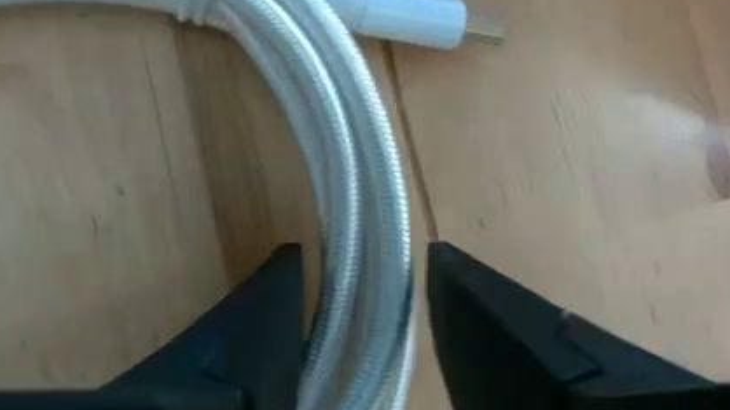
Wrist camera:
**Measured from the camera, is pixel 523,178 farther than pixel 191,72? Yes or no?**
Yes.

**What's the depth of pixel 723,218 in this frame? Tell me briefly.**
15 cm or so.

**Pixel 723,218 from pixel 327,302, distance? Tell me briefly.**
Approximately 11 cm.

